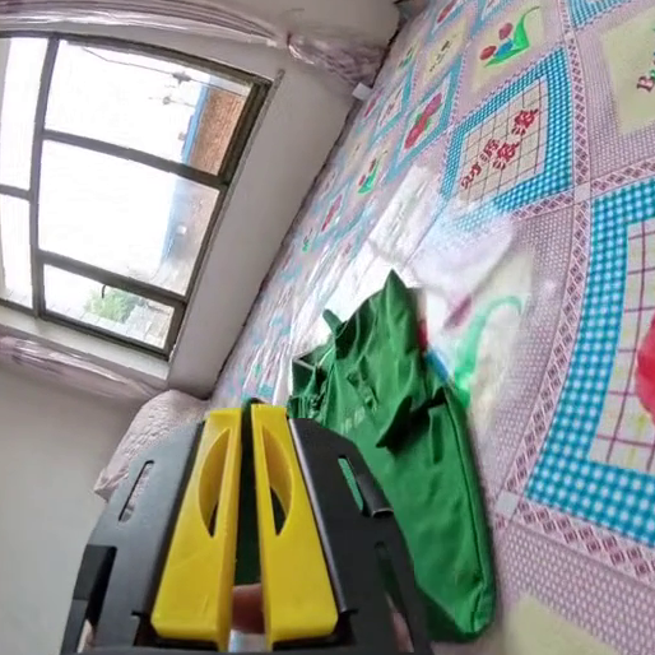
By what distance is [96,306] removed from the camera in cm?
258.7

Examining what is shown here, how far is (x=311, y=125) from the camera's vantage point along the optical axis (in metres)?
1.845

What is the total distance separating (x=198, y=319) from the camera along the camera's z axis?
2.437 m

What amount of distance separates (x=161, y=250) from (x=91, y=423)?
1614 mm

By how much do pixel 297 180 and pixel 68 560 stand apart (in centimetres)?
306.4

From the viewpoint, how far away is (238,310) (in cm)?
242.2

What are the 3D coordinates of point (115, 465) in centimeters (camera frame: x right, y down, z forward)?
(-151.0, 94.1, 212.8)

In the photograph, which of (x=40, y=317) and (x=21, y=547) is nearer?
(x=21, y=547)

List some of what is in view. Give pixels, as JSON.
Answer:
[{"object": "green t-shirt", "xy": [417, 459]}]

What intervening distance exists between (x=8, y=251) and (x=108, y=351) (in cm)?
123.5

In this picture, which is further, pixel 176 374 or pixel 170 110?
pixel 176 374

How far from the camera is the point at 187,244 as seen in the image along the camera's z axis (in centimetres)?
238.6

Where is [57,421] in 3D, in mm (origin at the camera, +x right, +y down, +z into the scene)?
(-2281, 697, 2417)

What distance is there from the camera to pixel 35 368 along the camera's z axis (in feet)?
7.806

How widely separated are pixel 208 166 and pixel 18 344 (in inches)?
82.61

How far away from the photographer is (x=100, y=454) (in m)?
2.445

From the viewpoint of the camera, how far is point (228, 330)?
8.207 feet
